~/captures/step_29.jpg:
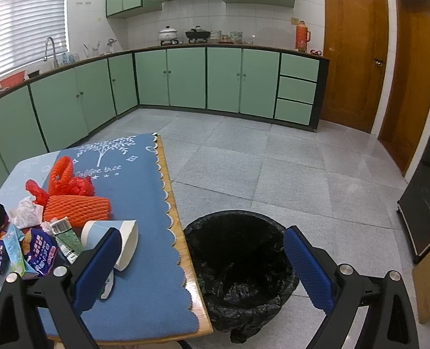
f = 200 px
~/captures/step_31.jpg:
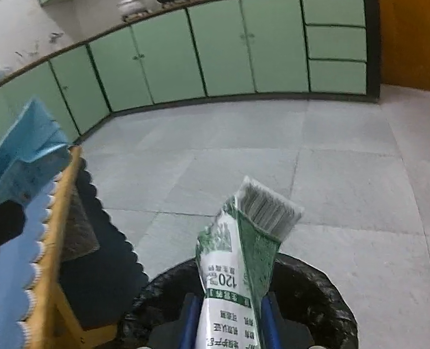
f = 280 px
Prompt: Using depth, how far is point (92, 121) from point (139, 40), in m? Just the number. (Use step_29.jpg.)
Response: 1.60

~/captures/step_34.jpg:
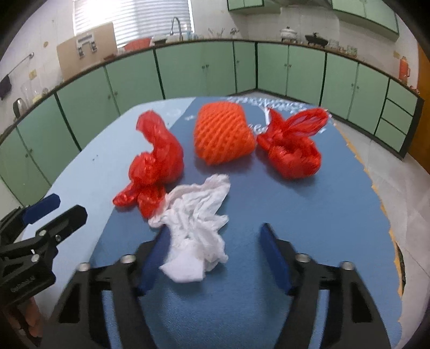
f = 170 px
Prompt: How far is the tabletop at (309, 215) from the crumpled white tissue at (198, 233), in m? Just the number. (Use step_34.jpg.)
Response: 0.10

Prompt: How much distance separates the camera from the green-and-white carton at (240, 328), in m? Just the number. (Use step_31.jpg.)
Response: 0.08

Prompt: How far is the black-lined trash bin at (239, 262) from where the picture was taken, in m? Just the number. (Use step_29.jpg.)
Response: 0.67

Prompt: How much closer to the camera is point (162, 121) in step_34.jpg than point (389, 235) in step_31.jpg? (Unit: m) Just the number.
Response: 0.59

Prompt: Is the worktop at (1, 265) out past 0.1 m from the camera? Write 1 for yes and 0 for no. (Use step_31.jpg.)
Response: 1

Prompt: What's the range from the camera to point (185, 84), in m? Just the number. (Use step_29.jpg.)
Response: 2.03

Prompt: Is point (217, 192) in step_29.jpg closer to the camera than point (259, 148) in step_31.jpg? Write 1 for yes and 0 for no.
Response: 1

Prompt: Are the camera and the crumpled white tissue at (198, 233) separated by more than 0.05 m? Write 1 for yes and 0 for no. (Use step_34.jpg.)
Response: 1

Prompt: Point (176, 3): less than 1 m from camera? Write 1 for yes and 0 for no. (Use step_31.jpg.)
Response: 0

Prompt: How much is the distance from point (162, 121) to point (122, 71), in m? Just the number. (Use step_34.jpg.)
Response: 1.30

